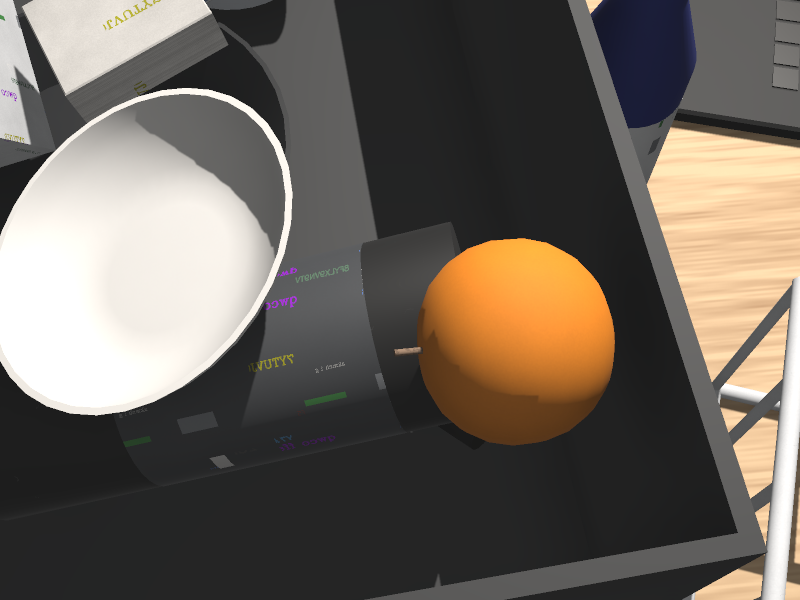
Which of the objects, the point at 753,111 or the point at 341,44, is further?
the point at 341,44

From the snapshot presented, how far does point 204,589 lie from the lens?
49.2 cm

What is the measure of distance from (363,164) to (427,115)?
0.182 ft

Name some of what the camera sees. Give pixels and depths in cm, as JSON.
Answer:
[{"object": "bowl", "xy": [142, 251], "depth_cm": 41.8}]

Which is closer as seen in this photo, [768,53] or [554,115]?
[554,115]

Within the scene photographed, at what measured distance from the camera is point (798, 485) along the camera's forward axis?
1.684 ft

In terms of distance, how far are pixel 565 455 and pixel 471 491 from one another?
0.182ft

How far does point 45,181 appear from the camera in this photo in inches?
16.78

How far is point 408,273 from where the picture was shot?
1.288 ft

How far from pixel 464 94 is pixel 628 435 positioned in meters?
0.307

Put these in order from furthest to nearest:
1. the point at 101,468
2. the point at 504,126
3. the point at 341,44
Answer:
the point at 341,44, the point at 504,126, the point at 101,468

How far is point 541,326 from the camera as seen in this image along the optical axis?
311 mm

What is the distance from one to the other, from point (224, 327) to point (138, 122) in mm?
110

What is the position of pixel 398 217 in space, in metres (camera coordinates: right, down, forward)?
(-0.001, -0.051, 0.584)

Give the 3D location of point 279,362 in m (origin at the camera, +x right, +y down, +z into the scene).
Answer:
(-0.050, 0.026, 0.392)

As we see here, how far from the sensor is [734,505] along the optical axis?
0.290 meters

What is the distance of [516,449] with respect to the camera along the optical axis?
52.1 centimetres

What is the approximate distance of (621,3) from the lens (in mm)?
429
